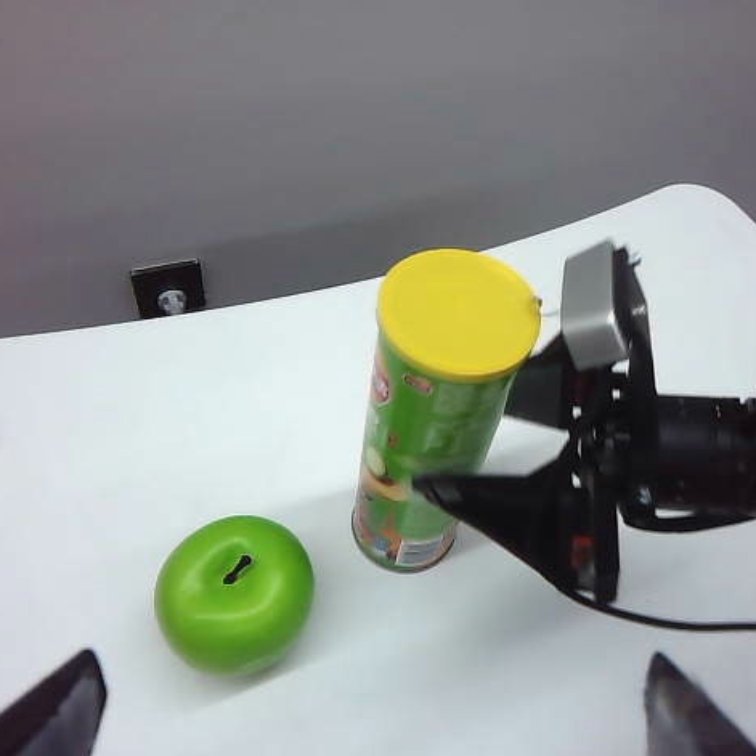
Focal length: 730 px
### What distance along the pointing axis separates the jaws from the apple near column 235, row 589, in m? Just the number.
0.206

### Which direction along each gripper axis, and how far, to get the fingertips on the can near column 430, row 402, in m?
0.003 to the right, 0.073 down and 0.198 forward

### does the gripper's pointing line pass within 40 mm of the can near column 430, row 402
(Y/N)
N

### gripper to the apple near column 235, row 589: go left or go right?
left

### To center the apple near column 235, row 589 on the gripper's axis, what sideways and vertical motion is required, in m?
0.096 to the left and 0.187 down

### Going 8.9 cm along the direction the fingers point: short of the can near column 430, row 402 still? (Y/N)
Y

